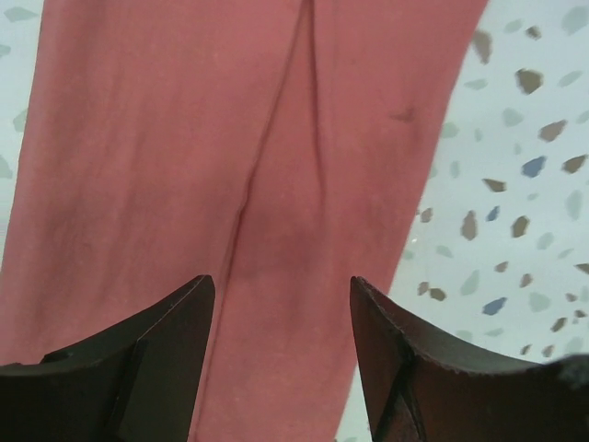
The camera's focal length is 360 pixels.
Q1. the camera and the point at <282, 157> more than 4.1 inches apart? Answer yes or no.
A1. Yes.

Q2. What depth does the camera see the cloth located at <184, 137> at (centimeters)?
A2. 20.6 centimeters.

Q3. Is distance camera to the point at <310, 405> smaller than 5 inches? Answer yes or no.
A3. No.

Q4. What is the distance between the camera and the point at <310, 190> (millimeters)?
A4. 223 millimeters.

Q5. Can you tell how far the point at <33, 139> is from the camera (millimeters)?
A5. 194 millimeters.

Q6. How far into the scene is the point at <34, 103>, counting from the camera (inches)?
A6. 7.5 inches.

